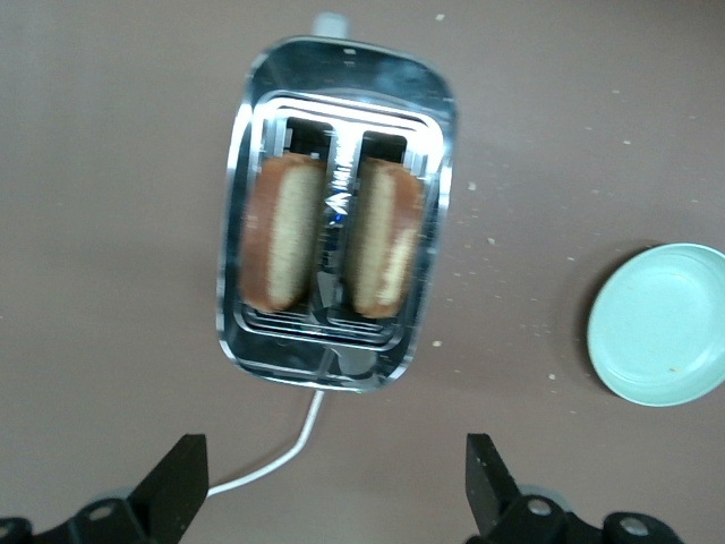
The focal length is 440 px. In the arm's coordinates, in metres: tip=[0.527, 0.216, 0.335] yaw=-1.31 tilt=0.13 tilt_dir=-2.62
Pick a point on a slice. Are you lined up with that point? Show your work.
Slice: pixel (283, 204)
Spot straight below the gripper: (344, 317)
Gap right in the image ≈ -0.034 m
Gap up in the image ≈ 0.083 m
Image right, in the arm's axes = (cos(yaw), sin(yaw)) = (cos(-1.31), sin(-1.31)) = (0.258, -0.966)
Image up, in the arm's axes = (-sin(yaw), cos(yaw)) = (0.966, 0.258)
Move = gap right · image right + gap up · image up = -0.034 · (0.258, -0.966) + 0.083 · (0.966, 0.258) = (0.071, 0.054) m
New position = tip + move = (0.527, 0.216) + (0.071, 0.054) = (0.598, 0.270) m
Length of the move = √(0.071² + 0.054²) = 0.089 m
Lined up (within 0.02 m)? 0.089 ≥ 0.02, so no
